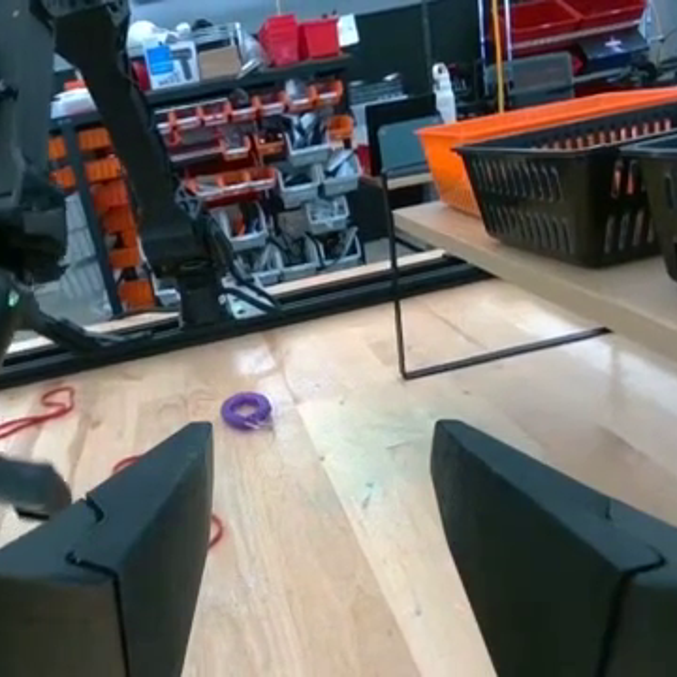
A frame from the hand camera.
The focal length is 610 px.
* **the orange bin @ (437, 147) L/R of the fingertips:** right
* **the orange bin @ (437, 147) forward distance from tips along the tool axis:** 35 cm
